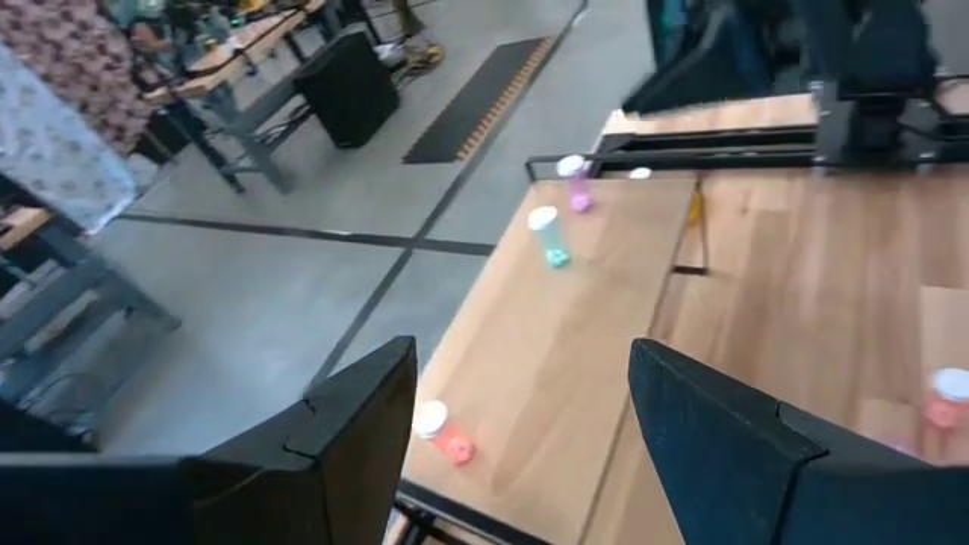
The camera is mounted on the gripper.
Aligning the claw with the reddish near [445, 435] in the gripper's own frame takes 4.2 cm to the left and 18.4 cm down.
Moving straight along its axis, the tool tip reaches the level of the reddish near [445, 435] after 21.0 cm.
